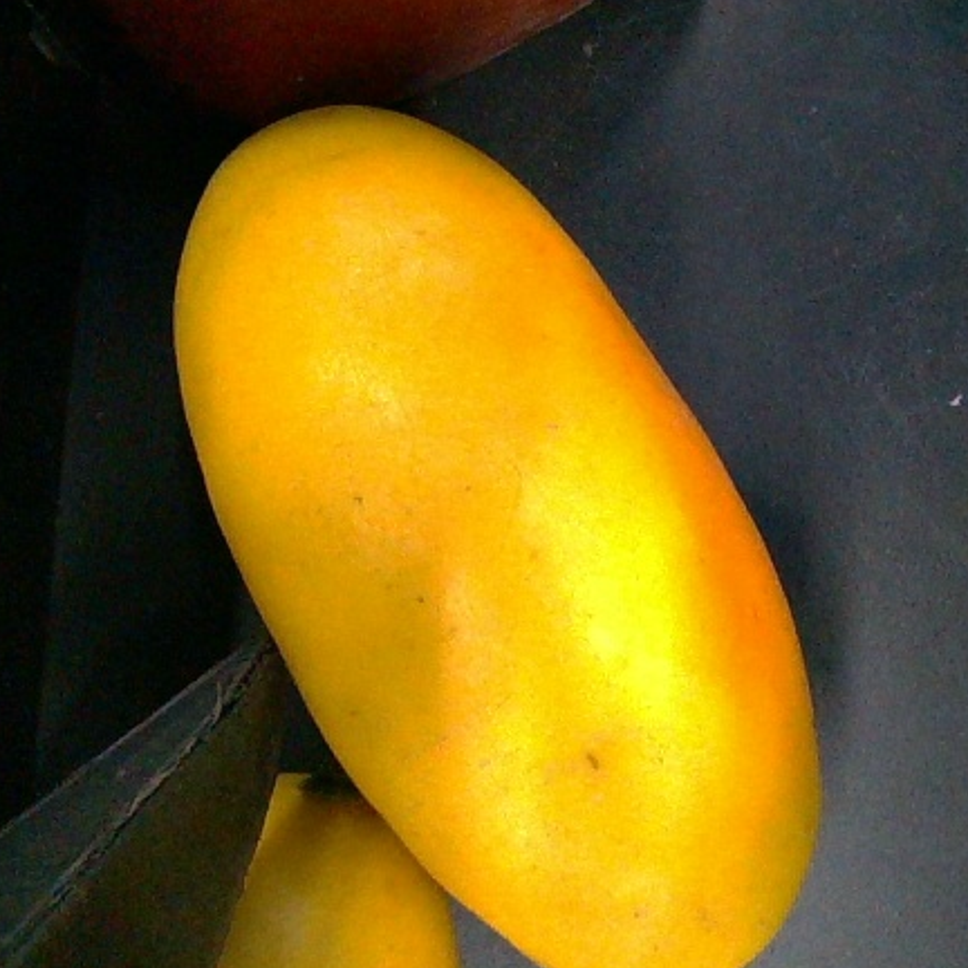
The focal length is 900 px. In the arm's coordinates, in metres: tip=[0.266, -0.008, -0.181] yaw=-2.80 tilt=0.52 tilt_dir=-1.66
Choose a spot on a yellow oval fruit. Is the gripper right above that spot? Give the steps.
Yellow oval fruit: at (496, 543)
Going straight down, the gripper lands at: (644, 665)
Error right in the picture ≈ -0.018 m
Error up in the picture ≈ 0.015 m
Picture right, in the arm's axes = (cos(yaw), sin(yaw)) = (cos(-2.80), sin(-2.80)) = (-0.942, -0.335)
Picture up, in the arm's axes = (-sin(yaw), cos(yaw)) = (0.335, -0.942)
Move = error right · picture right + error up · picture up = -0.018 · (-0.942, -0.335) + 0.015 · (0.335, -0.942) = (0.022, -0.008) m
Target = tip + move = (0.266, -0.008) + (0.022, -0.008) = (0.288, -0.016) m
Distance to move = √(0.022² + (-0.008)²) = 0.023 m
Lined up (within 0.02 m)? 0.023 ≥ 0.02, so no
